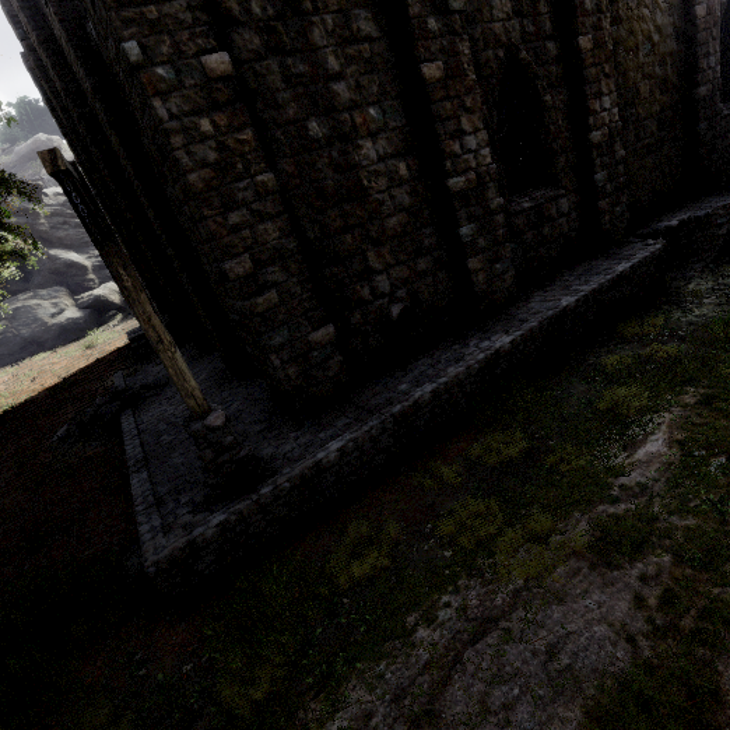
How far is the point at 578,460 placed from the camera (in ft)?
20.0

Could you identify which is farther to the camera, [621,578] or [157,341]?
[157,341]

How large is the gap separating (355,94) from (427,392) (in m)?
5.46

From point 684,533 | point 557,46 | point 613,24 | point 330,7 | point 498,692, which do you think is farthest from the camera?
point 613,24

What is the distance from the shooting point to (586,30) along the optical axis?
1040 centimetres

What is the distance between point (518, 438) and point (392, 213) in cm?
500

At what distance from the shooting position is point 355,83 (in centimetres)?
823

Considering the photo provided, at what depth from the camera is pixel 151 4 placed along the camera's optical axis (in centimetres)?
641

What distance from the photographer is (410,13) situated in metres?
8.15

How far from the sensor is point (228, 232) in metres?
7.32

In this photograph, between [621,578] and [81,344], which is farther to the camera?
[81,344]

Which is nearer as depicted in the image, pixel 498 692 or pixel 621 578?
pixel 498 692

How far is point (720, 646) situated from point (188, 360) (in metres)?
16.7

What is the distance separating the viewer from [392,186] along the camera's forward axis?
890 cm

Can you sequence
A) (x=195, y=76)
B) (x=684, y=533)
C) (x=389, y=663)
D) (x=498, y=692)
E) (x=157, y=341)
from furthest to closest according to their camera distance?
(x=195, y=76)
(x=157, y=341)
(x=684, y=533)
(x=389, y=663)
(x=498, y=692)

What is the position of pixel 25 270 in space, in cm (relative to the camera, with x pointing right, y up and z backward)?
(-2308, 633, -3217)

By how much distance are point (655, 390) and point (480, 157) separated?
5.73 meters

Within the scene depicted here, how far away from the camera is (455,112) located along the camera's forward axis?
29.3 ft

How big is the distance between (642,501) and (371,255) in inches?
245

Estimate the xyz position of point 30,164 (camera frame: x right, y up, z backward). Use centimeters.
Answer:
(-3875, 2312, -5534)

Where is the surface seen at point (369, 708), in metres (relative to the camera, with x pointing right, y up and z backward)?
(0.05, -3.14, -3.92)

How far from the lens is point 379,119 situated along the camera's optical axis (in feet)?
28.1

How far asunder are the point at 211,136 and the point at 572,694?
26.6 ft
